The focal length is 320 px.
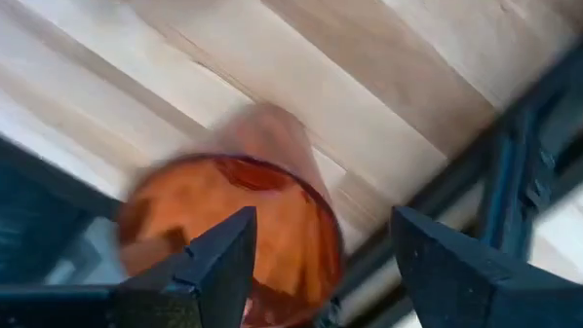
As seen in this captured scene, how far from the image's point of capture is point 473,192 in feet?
0.720

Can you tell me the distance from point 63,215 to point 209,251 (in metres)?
0.259

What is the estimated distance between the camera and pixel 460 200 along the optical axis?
22.3 cm

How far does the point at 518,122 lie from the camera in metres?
0.195

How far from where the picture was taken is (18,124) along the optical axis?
23.3 centimetres

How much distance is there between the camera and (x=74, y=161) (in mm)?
245

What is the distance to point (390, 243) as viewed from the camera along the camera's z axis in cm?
25.0

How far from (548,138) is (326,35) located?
5.82 inches

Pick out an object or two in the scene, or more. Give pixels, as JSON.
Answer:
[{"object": "red-orange cup", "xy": [288, 236]}]

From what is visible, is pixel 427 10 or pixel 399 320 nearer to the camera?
pixel 427 10

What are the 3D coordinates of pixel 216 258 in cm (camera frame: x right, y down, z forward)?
(-1.6, 2.0, 6.7)

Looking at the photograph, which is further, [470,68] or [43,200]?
[43,200]

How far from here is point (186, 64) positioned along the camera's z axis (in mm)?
207

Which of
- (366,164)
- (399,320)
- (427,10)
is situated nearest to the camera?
(427,10)

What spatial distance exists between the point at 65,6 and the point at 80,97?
0.058m

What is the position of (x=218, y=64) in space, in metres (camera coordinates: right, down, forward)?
(-0.047, -0.065, 0.205)

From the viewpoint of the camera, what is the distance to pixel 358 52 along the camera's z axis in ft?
0.649

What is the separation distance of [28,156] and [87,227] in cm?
7.1
